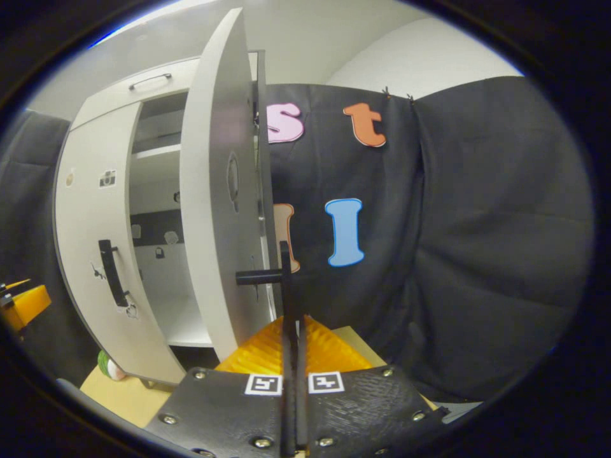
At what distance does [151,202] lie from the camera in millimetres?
468

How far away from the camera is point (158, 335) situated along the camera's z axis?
0.282m

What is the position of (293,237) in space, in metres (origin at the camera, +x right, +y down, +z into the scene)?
(-0.047, 0.037, 0.772)

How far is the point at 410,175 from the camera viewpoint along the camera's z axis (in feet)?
2.625

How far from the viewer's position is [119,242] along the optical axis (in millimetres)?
246

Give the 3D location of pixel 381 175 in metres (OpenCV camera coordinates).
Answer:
(0.333, -0.261, 0.818)

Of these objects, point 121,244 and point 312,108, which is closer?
point 121,244

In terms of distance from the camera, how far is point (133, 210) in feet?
1.467

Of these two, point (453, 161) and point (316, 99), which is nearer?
point (453, 161)

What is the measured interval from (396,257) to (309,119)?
78.8cm

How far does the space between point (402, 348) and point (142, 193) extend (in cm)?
153.7

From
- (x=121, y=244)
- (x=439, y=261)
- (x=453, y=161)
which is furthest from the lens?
(x=439, y=261)

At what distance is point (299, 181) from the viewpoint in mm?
759

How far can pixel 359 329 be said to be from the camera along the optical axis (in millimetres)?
899

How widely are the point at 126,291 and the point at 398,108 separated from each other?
4.208ft

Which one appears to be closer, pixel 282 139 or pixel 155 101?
pixel 155 101

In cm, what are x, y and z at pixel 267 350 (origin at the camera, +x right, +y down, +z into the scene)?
(-1.8, 7.0, 8.6)

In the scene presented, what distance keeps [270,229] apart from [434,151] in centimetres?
88.5

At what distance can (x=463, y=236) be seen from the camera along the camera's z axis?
0.629 metres

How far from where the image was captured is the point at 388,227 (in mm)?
816

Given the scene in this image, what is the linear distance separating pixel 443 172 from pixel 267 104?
824 mm

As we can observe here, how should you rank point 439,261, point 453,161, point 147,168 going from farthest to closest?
point 439,261
point 453,161
point 147,168

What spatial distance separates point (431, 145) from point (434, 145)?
0.66 inches
